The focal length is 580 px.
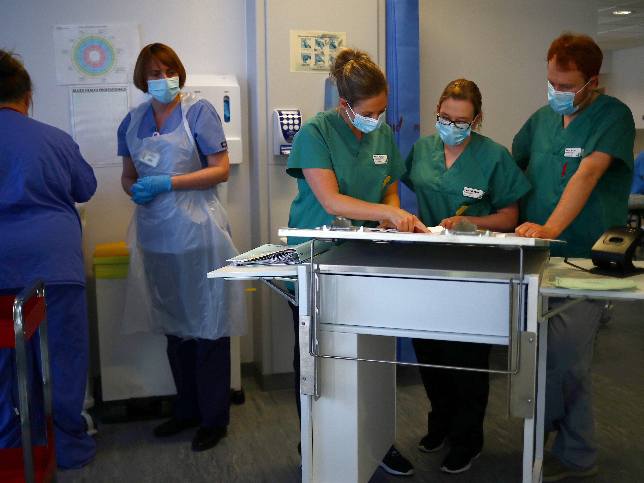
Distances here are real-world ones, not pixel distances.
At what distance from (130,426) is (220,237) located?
3.12 feet

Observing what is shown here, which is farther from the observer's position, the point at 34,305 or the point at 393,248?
the point at 393,248

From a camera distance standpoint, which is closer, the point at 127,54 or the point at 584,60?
the point at 584,60

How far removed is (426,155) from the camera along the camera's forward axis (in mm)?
2125

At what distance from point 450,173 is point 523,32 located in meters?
1.73

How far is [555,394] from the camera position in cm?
202

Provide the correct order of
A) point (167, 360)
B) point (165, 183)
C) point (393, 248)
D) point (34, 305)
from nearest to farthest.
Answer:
point (34, 305) < point (393, 248) < point (165, 183) < point (167, 360)

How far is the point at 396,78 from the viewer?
2823mm

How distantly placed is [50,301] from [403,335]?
4.42ft

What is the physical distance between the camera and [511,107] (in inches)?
132

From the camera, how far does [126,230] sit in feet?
9.52

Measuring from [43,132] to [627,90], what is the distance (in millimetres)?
10439

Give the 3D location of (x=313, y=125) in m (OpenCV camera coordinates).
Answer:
(-0.03, -0.38, 1.91)

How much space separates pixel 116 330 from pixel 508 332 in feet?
5.93

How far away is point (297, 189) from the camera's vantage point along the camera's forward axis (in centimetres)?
284

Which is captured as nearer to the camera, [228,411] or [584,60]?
[584,60]

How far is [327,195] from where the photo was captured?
1.84 metres

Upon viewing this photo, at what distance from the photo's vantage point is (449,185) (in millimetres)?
2043

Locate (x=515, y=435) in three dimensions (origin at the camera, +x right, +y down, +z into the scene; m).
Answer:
(0.79, 0.79, 2.36)

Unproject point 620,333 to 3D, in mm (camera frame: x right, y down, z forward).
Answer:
(1926, 597, 3736)

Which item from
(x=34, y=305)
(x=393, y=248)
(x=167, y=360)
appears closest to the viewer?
(x=34, y=305)

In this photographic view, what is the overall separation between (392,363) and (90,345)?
1920 millimetres

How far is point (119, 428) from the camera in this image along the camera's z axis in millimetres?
2529
